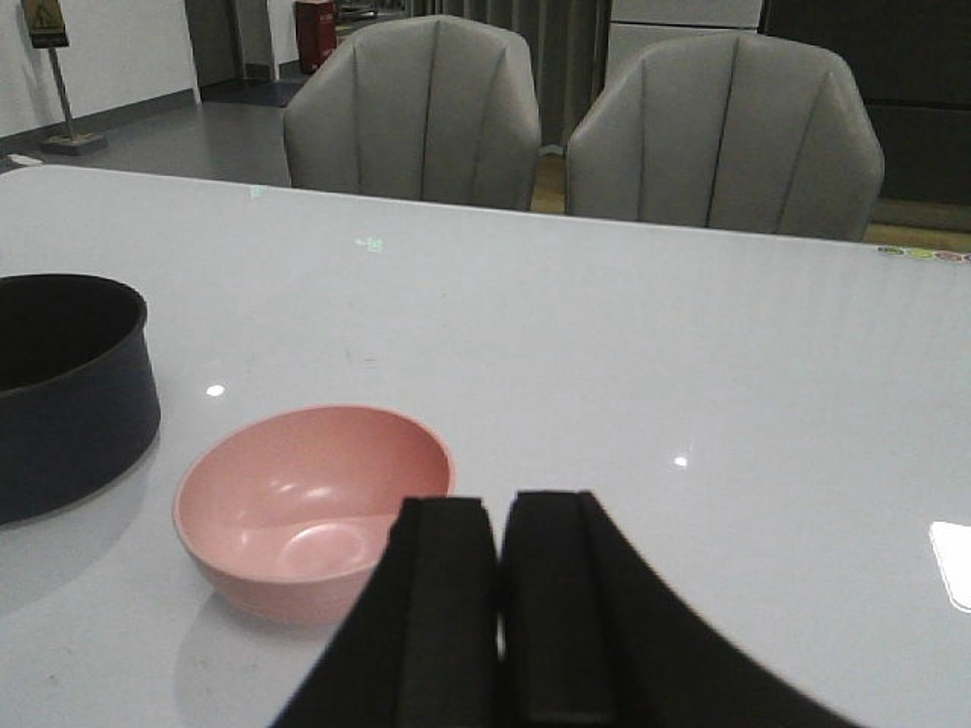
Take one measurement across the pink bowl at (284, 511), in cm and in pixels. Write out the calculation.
True span ≈ 12.9 cm
Opposite edges: (222, 594), (380, 410)
Span in pixels = √((380 - 222)² + (594 - 410)²) = 243 px
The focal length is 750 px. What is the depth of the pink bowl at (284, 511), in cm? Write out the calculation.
Depth = focal length × true span / span in pixels = 750 × 12.9 / 243 = 39.8 cm
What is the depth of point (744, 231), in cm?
122.9
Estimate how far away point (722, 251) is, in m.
0.801
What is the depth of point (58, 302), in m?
0.516
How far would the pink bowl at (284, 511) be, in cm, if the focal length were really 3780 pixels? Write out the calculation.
Depth = focal length × true span / span in pixels = 3780 × 12.9 / 243 = 200.7 cm
